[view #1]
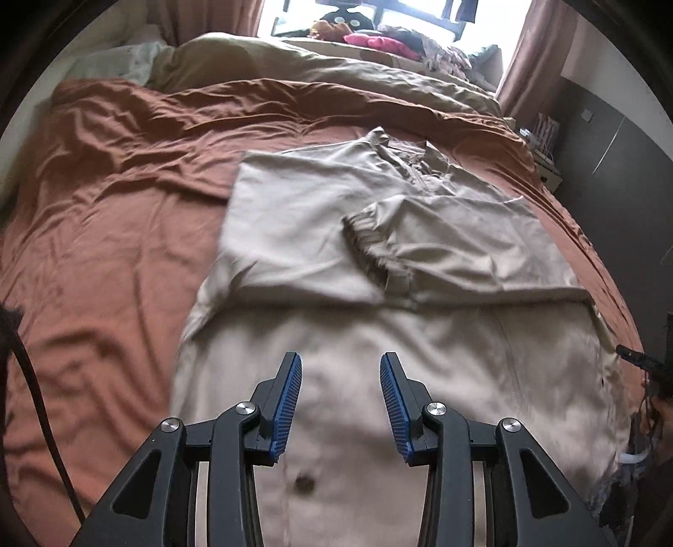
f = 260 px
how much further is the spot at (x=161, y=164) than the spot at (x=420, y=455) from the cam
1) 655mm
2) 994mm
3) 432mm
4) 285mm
4

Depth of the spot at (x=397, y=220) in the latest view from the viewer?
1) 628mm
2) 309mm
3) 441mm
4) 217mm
2

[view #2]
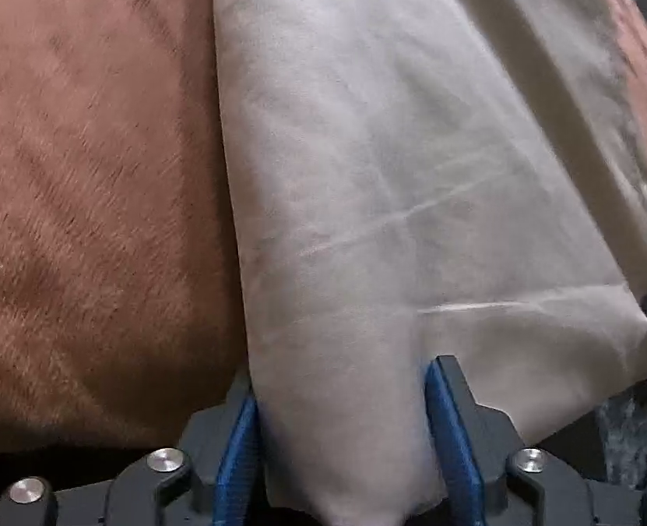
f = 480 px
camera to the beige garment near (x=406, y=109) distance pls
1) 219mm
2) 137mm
2

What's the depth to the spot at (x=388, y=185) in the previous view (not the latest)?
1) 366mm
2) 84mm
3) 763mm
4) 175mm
1

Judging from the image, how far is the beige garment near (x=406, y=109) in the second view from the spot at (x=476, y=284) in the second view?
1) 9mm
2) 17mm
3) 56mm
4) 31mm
3

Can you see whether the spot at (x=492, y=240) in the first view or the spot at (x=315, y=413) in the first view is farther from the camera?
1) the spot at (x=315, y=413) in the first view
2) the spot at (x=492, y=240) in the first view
2

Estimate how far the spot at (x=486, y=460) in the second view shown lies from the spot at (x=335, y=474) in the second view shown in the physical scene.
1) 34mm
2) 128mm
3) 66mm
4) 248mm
1

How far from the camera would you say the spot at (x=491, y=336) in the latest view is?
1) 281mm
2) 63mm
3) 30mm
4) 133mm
4

